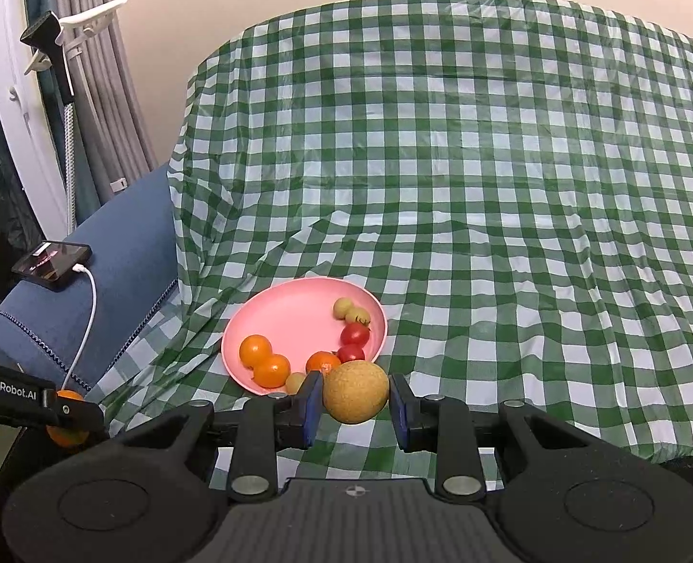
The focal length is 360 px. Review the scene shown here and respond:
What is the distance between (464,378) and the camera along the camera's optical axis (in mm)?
352

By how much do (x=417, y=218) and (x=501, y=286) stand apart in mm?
212

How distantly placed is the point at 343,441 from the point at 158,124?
1113 millimetres

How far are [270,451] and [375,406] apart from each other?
6.4 centimetres

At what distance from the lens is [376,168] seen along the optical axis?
2.170 ft

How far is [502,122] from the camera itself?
600 mm

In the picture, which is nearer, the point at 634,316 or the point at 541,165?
the point at 634,316

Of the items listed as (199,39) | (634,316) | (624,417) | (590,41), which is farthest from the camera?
(199,39)

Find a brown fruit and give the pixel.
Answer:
(355, 392)

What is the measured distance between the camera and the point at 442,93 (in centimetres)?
61.4

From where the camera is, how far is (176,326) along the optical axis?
0.439 meters

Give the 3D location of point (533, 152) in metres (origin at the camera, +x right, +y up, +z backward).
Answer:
(0.351, 0.250, -0.588)

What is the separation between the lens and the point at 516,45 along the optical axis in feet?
1.783

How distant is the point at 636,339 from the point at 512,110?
0.480 meters

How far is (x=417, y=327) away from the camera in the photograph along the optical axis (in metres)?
0.423

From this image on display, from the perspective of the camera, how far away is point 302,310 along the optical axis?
0.467 metres

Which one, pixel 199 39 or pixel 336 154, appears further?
pixel 199 39

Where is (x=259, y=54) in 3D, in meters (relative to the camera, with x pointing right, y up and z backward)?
(-0.189, 0.490, -0.650)
